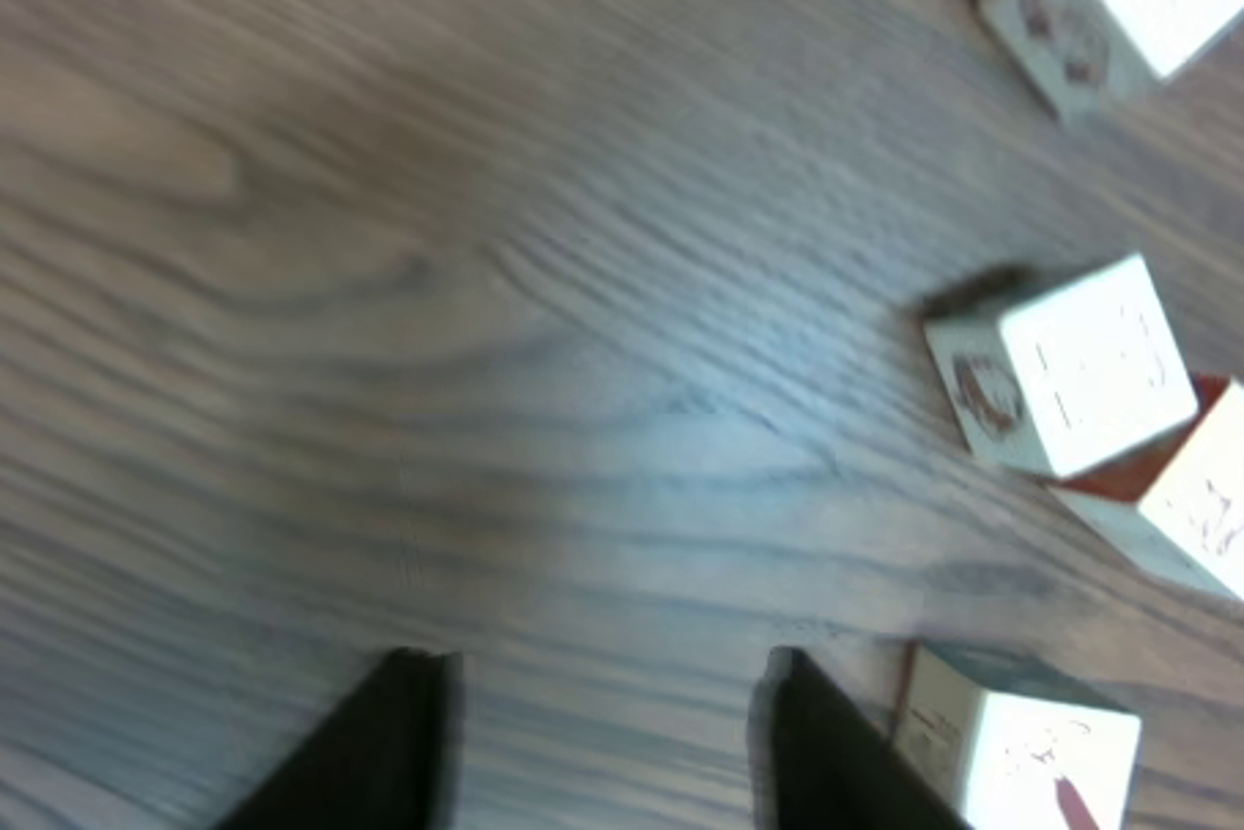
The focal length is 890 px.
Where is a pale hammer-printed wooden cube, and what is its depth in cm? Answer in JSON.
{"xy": [1056, 357], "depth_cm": 15.5}
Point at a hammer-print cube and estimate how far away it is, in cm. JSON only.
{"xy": [1209, 505], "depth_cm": 15.9}
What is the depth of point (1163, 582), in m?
0.191
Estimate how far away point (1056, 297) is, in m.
0.155
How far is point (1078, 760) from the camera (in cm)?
15.9
